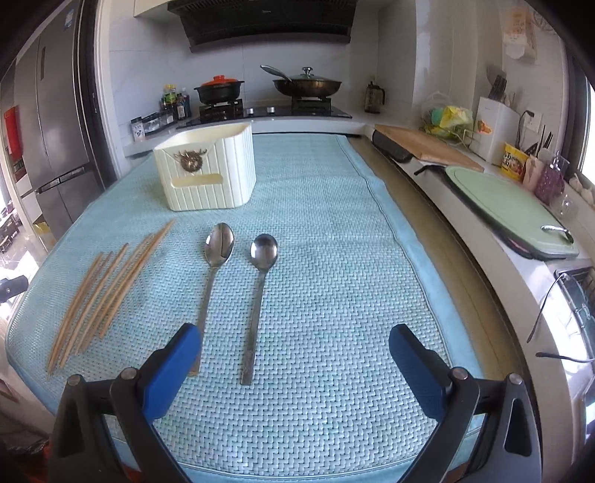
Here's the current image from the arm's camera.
At what distance from the camera does the spot at (x=357, y=84) appear (metres)? Digits only. -> 1.024
Please verify whether the lens is less than 0.4 meters from the spot at (x=463, y=359). True or false? -> True
From where the camera stands, is the spot at (x=361, y=373) or the spot at (x=416, y=301) closer? -> spot at (x=361, y=373)
Give me the range from the camera to the spot at (x=283, y=280). In metres, please. Digits only. -> 0.261
